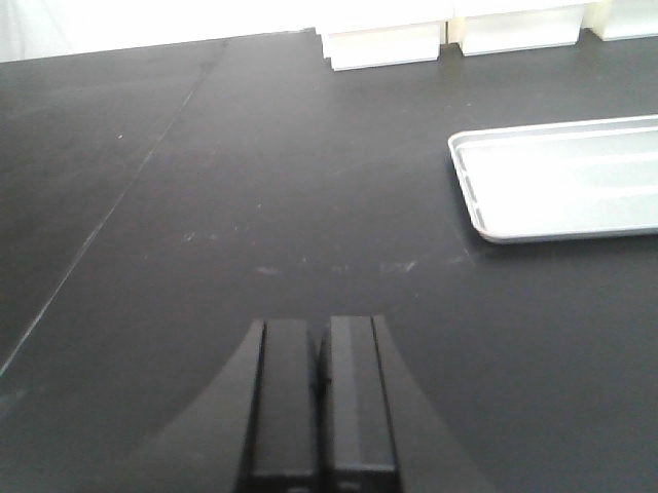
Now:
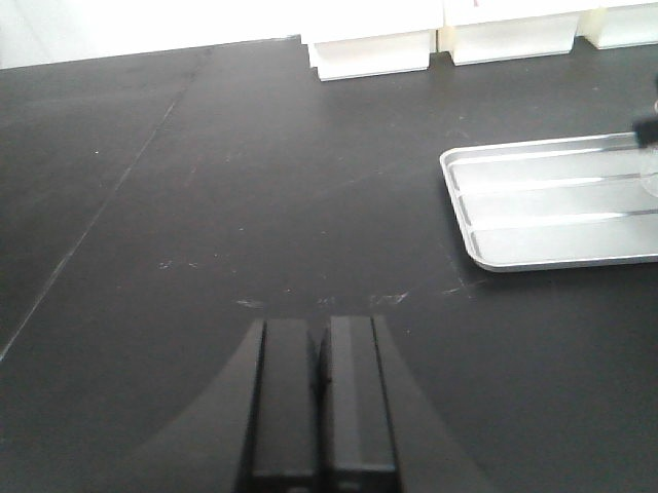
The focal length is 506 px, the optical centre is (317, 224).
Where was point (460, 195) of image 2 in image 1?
[466, 175]
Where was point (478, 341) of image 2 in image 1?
[481, 303]
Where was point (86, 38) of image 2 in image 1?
[107, 30]
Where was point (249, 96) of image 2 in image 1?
[264, 84]
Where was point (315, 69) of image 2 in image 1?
[328, 59]
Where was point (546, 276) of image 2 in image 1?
[546, 247]
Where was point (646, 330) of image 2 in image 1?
[638, 293]
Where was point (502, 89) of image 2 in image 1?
[509, 78]
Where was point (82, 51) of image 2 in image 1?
[102, 43]
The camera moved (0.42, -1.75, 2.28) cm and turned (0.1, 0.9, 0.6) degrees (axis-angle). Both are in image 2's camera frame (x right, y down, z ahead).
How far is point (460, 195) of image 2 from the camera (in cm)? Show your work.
Same point in image 1: (466, 175)
Lens distortion: small
With the camera's turn undone = (466, 175) rotated by (-0.1, -0.9, -0.6) degrees = (457, 175)
Shift in y = 175 - 195 = -20 px
Pixels from centre = 175 - 224 = -49 px
Depth = (focal length * move down - pixels from centre * move ahead) / shift = (506 * (-1.75) - (-49) * 2.28) / (-20) = (-885.5 - (-111.72)) / (-20) = -773.78 / (-20) = 38.7 cm
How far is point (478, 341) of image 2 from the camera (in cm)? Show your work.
Same point in image 1: (481, 303)
Lens distortion: small
With the camera's turn undone = (481, 303) rotated by (-0.1, -0.9, -0.6) degrees = (473, 302)
Shift in y = 302 - 341 = -39 px
Pixels from centre = 302 - 224 = 78 px
Depth = (focal length * move down - pixels from centre * move ahead) / shift = (506 * (-1.75) - 78 * 2.28) / (-39) = (-885.5 - 177.84) / (-39) = -1063.34 / (-39) = 27.3 cm
